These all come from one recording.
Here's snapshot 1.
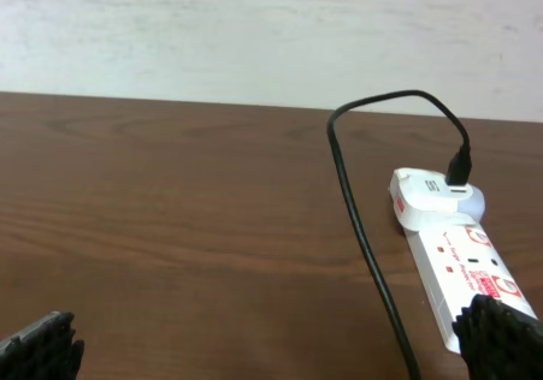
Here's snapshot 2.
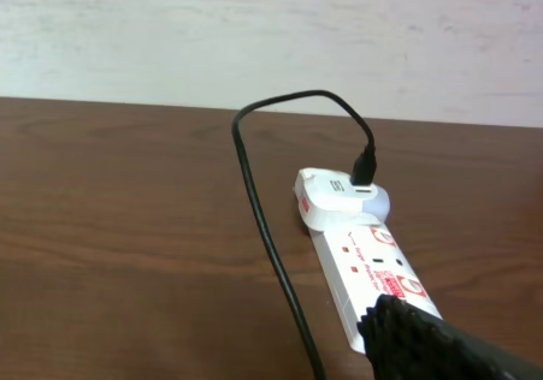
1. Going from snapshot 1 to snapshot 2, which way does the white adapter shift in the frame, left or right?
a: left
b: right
a
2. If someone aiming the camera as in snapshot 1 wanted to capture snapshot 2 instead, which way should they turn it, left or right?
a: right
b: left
a
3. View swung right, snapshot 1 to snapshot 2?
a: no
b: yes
b
